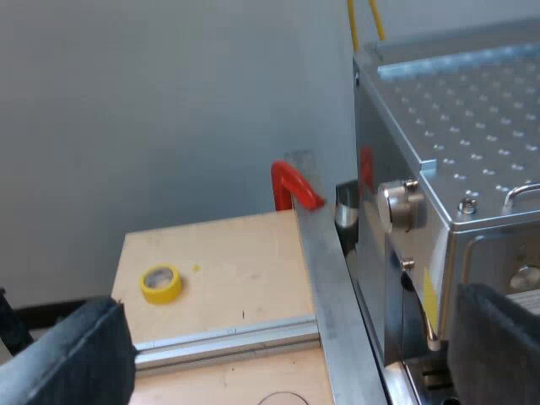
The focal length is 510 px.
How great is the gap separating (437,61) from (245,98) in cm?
55.7

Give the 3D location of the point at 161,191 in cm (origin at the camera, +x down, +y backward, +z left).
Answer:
(-4.8, -104.8, 23.6)

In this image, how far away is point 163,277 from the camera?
2.329 feet

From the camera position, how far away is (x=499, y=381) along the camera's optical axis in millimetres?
98

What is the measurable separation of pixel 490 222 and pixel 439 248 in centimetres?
3.7

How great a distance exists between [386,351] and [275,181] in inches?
14.53

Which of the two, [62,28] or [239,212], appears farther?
[239,212]

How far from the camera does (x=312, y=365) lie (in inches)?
23.43

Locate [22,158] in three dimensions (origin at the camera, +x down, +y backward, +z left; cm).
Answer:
(-11.0, -98.9, 48.7)

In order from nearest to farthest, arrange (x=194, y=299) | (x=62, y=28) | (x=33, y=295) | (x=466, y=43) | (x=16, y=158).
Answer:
(x=466, y=43) < (x=194, y=299) < (x=62, y=28) < (x=16, y=158) < (x=33, y=295)

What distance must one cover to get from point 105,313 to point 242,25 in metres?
0.826

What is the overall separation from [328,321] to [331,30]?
52.3 cm

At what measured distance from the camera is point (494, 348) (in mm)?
100

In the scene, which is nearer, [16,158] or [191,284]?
[191,284]

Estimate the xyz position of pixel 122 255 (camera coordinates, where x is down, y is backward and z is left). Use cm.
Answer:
(6.1, -78.9, 23.6)

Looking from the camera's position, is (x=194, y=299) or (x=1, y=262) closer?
(x=194, y=299)

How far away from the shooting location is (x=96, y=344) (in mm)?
100

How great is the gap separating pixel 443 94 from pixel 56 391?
364mm

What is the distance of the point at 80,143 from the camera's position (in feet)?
3.199

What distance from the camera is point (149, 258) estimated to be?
77.5 centimetres

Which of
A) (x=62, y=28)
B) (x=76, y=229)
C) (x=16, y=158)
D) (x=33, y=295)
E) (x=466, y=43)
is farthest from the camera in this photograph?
(x=33, y=295)

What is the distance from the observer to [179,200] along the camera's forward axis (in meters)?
1.060

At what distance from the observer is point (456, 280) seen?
310 millimetres
